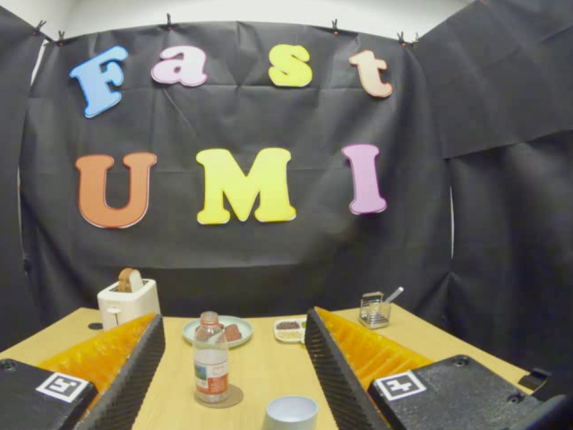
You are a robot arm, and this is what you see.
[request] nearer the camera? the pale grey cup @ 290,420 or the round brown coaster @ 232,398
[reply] the pale grey cup
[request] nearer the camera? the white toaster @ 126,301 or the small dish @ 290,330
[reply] the white toaster
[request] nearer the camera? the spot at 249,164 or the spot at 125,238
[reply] the spot at 125,238
